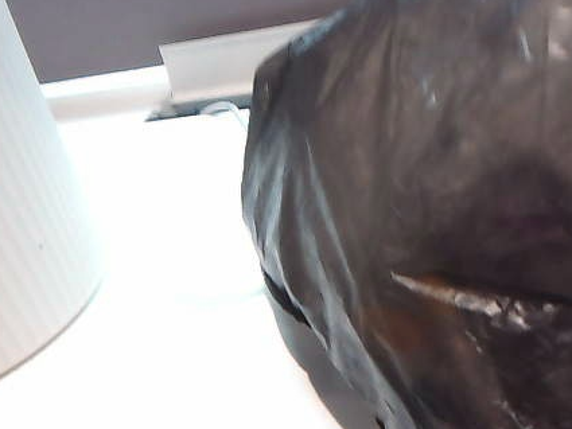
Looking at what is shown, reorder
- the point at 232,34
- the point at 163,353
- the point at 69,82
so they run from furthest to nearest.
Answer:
the point at 69,82 > the point at 232,34 > the point at 163,353

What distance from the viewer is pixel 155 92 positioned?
2.561 feet

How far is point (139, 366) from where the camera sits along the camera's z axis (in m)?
0.339

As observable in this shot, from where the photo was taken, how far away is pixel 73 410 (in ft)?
1.057

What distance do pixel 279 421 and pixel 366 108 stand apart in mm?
153

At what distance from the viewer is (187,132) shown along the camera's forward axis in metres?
0.635

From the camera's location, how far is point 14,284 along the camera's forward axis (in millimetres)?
353

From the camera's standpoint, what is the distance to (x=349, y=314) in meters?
0.194

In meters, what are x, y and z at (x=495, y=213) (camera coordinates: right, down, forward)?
(0.055, 0.000, 0.158)

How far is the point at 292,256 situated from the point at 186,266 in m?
0.187

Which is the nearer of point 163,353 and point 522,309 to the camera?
point 522,309

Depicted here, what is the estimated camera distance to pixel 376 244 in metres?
0.183

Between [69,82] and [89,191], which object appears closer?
[89,191]

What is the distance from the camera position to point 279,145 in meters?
0.266

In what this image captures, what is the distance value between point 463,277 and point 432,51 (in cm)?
7.3

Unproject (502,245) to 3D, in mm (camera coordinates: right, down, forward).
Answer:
(57, 8, 157)

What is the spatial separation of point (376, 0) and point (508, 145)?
106 millimetres

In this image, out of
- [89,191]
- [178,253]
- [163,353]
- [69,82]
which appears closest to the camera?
[163,353]

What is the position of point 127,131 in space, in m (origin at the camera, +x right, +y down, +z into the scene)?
(-0.171, -0.090, 0.682)

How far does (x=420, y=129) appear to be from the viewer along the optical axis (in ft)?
0.598

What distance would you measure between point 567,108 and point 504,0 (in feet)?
0.136
